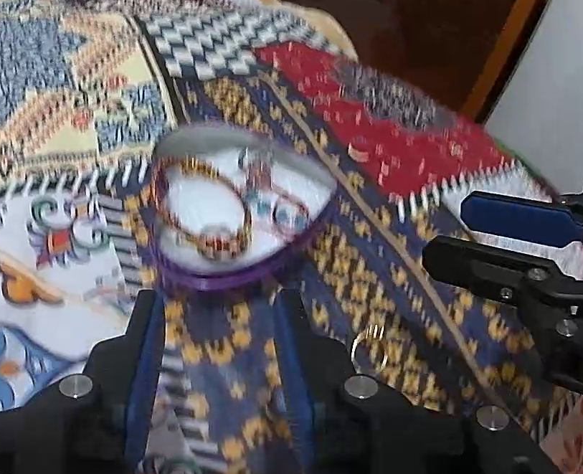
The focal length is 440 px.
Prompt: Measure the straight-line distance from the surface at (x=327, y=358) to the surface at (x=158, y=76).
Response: 25.8 centimetres

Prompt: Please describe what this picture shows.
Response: The picture shows black and blue gripper fingers above a colourful patterned cloth, on which an open container holding bracelets and other small items rests, with a ring-shaped object lying nearby.

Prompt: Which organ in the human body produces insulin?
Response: The pancreas

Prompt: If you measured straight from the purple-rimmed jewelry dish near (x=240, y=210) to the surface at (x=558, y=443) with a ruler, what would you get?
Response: 21.8 centimetres

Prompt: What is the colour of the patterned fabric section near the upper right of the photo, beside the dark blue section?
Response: That section of the fabric is mainly red.

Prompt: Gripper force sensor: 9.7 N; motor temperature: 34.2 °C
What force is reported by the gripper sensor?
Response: The gripper force sensor reports 9.7 N.

